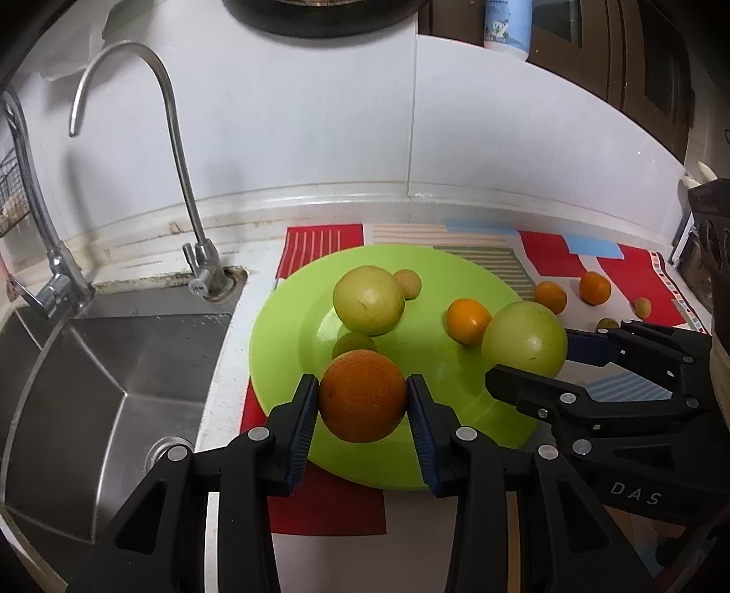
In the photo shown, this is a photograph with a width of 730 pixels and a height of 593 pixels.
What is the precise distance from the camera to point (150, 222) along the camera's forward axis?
0.297 metres

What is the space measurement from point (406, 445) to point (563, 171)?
403mm

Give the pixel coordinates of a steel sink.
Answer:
(91, 379)

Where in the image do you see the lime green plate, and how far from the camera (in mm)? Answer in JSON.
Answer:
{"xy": [438, 365], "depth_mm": 191}

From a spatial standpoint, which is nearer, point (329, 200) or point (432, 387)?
point (432, 387)

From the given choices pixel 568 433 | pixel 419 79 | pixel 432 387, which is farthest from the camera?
pixel 419 79

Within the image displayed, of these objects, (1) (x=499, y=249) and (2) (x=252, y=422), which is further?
(1) (x=499, y=249)

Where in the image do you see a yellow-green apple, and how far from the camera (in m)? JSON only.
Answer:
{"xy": [367, 300], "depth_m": 0.185}

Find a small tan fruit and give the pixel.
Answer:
(407, 284)

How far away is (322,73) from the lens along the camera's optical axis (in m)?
0.211

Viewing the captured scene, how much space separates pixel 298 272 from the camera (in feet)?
0.788

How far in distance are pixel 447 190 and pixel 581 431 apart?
1.024ft

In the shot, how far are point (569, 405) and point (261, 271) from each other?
0.930 ft

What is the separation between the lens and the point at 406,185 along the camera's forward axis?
0.311m

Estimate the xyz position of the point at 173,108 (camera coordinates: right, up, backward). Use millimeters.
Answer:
(-154, 164, -144)

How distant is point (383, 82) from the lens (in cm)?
22.2

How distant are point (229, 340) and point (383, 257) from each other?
160 mm

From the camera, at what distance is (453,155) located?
283 mm

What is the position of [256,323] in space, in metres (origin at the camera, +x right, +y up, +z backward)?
(-0.078, -0.010, -0.197)

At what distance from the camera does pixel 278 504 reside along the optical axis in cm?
12.2

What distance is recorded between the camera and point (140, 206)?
0.936 ft
